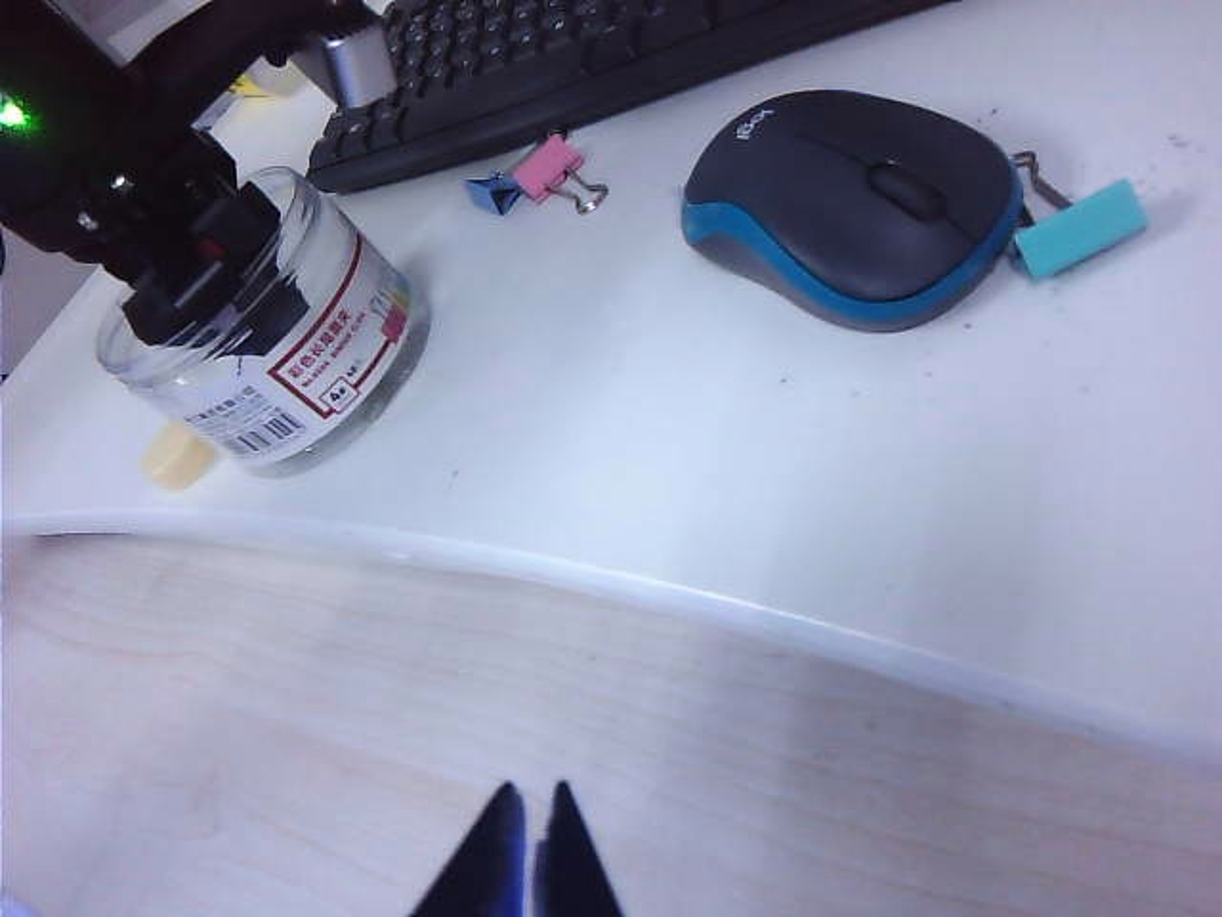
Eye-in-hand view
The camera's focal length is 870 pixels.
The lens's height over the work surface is 16.4 cm.
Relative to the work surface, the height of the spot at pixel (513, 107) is 1.6 cm.
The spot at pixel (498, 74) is 2.4 cm above the work surface.
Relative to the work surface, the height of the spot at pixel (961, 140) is 2.3 cm.
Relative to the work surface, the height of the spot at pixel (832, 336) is 0.0 cm.
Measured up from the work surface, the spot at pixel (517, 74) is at 2.3 cm.
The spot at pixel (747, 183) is 3.4 cm above the work surface.
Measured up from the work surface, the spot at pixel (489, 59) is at 2.5 cm.
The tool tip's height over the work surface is 8.4 cm.
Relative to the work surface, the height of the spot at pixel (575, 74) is 2.0 cm.
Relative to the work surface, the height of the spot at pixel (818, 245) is 2.5 cm.
